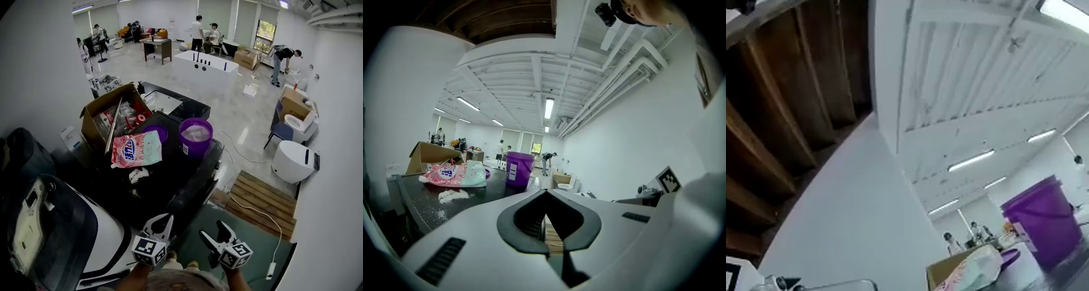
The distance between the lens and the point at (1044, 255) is 31cm.
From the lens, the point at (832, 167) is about 184cm away.
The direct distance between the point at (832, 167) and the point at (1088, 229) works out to 188cm.
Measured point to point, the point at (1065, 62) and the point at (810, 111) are 358cm apart.
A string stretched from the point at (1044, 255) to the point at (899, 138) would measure 227cm.
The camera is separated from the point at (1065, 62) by 272cm.
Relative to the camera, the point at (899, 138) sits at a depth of 252cm.
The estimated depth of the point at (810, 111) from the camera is 150cm.
